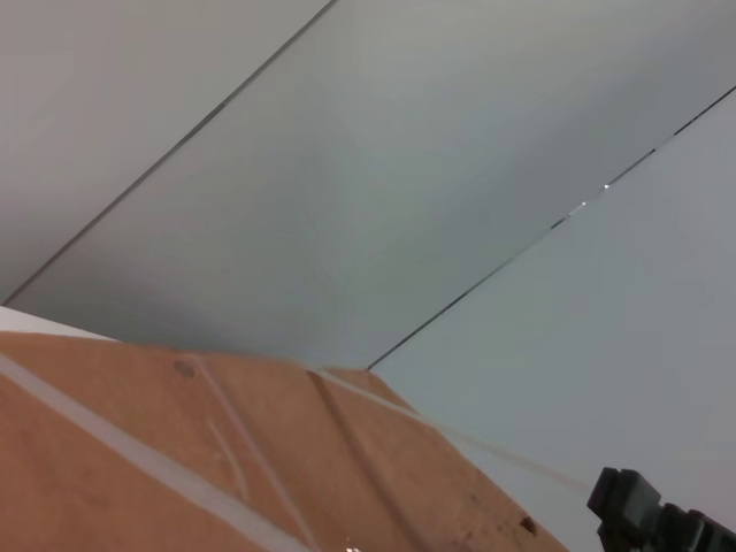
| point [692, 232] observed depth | 70 centimetres |
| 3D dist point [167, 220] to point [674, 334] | 50 centimetres |
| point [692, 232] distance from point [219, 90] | 47 centimetres |
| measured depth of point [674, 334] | 69 centimetres |
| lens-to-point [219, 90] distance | 59 centimetres |
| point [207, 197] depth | 64 centimetres |
